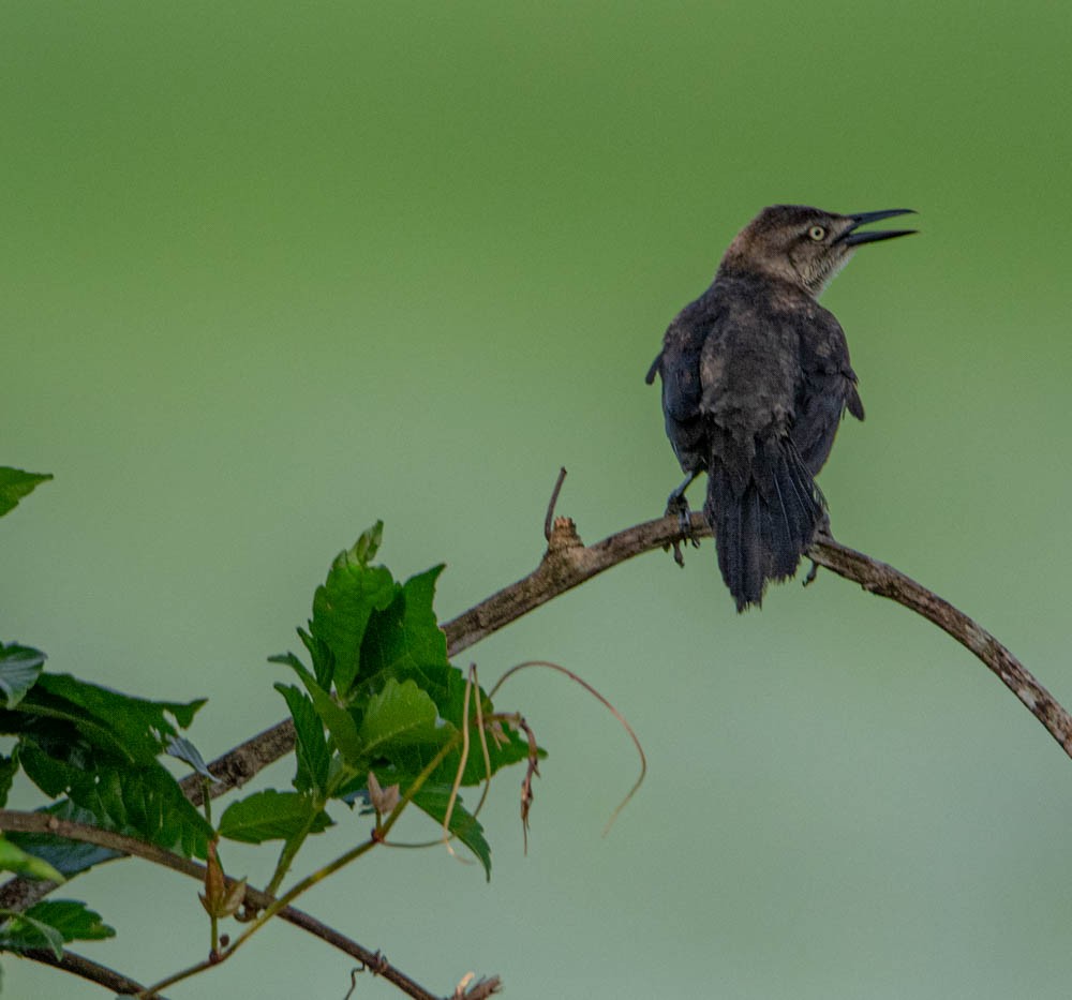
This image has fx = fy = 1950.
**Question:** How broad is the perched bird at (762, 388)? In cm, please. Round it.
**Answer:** Around 10 cm

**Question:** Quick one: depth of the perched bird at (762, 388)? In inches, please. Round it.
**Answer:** Around 34 in

